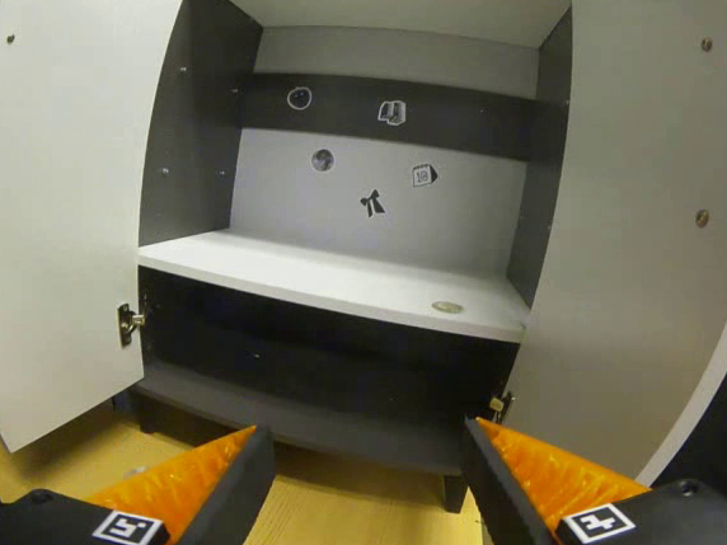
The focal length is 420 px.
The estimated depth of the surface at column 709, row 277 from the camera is 12.7 cm.
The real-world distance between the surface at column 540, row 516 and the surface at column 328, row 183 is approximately 58.5 cm.
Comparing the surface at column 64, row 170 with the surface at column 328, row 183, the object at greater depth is the surface at column 328, row 183.
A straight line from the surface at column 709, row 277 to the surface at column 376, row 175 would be 51.0 cm long.
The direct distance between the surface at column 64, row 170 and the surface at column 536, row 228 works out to 52.7 cm.
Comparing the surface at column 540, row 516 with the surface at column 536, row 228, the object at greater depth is the surface at column 536, row 228.
